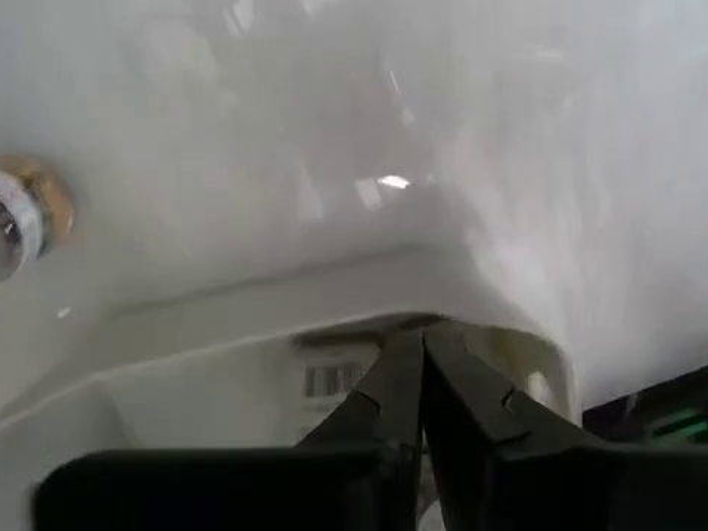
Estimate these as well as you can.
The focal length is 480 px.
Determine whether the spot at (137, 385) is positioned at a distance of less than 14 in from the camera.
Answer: Yep
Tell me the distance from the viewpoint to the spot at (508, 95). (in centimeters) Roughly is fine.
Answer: 19 cm
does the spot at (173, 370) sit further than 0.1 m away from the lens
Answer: Yep
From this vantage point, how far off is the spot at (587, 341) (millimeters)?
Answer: 237 mm
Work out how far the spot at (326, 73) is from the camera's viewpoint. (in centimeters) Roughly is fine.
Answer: 19 cm
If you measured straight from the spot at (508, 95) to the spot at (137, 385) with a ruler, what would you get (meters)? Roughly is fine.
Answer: 0.21 m
